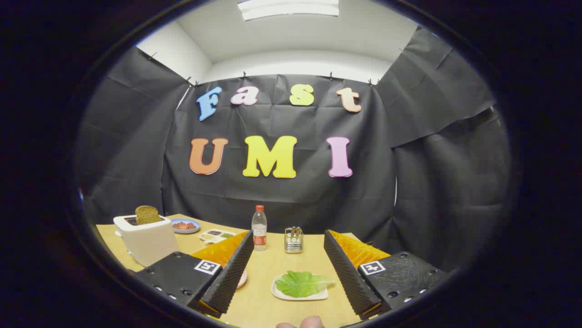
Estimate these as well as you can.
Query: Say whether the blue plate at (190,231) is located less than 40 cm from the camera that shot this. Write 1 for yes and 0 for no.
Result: 0
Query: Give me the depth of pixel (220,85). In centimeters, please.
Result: Pixel (220,85) sits about 103.9 cm away.
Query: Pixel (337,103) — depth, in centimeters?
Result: 103.6 cm or so.
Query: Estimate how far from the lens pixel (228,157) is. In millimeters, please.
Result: Estimated at 978 mm.
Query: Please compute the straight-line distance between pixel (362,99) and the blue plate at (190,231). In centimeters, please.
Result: ~158.9 cm
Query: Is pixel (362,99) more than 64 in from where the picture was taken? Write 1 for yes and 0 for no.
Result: 0
